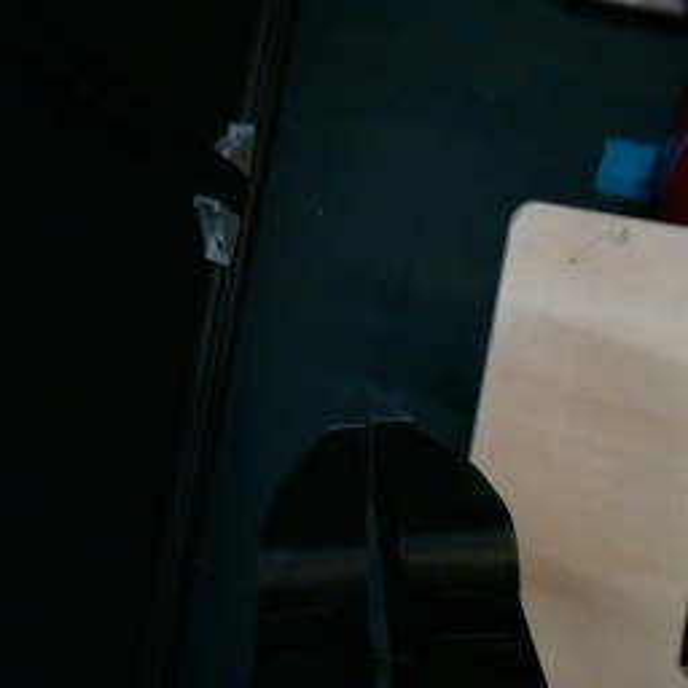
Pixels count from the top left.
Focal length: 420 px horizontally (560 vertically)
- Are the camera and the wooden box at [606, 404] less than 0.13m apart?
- No
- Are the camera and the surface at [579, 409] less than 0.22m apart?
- Yes
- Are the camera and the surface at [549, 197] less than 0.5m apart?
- Yes
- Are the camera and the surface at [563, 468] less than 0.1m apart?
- No
